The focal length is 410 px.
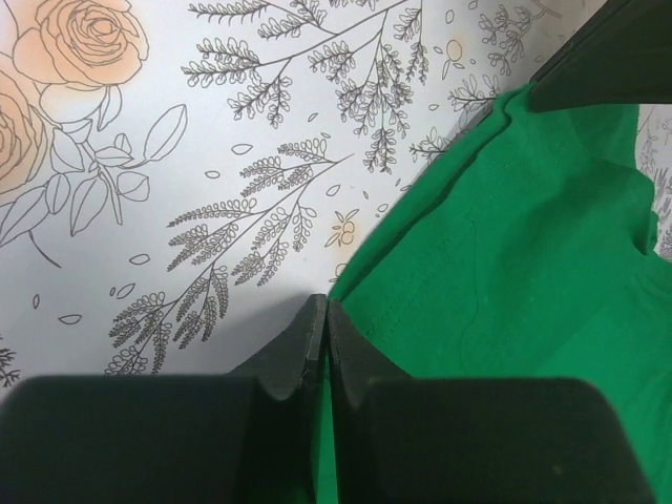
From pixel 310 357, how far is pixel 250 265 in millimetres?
58

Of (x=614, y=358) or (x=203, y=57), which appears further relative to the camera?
(x=614, y=358)

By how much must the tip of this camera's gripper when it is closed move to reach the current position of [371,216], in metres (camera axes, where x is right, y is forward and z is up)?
(0.018, 0.013, 0.033)

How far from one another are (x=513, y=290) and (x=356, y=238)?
80mm

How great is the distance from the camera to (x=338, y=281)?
158 mm

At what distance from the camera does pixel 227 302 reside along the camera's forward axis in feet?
0.452

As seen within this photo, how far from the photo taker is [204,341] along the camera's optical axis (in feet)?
0.443

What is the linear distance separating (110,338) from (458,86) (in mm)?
167

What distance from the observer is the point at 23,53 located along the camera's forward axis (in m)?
0.106

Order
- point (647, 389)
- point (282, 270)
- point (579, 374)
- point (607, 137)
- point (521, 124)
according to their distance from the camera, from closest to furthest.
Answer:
point (282, 270)
point (521, 124)
point (607, 137)
point (579, 374)
point (647, 389)

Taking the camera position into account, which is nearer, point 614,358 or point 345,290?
point 345,290

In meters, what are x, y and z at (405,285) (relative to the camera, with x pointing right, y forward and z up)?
(0.031, 0.164, -0.012)

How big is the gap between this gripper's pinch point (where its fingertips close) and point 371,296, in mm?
20

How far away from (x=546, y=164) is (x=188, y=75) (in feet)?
0.532

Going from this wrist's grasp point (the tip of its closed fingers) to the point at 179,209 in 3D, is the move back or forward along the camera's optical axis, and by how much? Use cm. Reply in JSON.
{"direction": "back", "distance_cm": 2.1}

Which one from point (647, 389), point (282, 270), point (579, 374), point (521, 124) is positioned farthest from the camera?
point (647, 389)

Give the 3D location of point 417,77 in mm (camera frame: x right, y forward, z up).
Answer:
(37, 168, 73)

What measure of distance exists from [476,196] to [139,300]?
0.139 m

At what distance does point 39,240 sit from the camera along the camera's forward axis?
11.1cm

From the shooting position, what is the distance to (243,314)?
0.141 metres

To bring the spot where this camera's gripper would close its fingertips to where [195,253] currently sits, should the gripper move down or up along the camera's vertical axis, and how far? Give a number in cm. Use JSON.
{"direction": "up", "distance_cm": 1.9}

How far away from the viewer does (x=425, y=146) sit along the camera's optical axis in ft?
0.569

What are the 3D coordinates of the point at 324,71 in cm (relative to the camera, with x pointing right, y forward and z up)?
(-0.1, 14.8, 6.6)

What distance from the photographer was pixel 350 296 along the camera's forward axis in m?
0.155

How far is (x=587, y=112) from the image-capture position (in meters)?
0.204

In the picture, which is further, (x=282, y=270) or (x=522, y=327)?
(x=522, y=327)

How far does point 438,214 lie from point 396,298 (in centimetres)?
3.9
